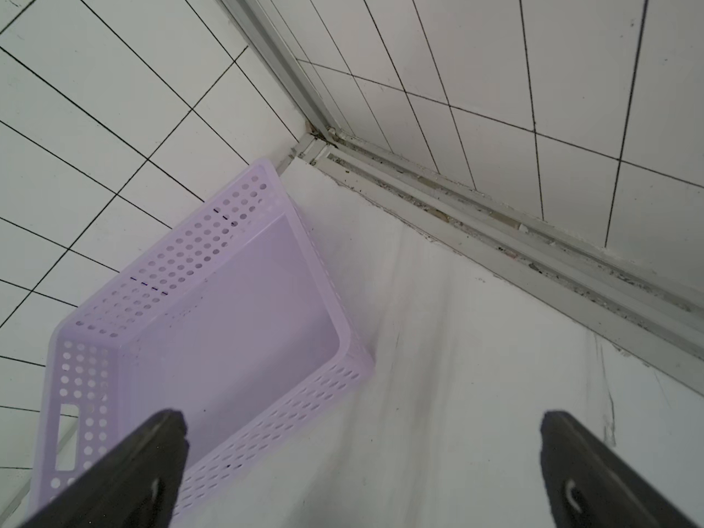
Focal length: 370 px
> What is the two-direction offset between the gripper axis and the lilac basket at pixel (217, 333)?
17.9 cm to the left, 22.8 cm down
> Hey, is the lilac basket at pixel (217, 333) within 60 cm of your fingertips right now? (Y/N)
Y
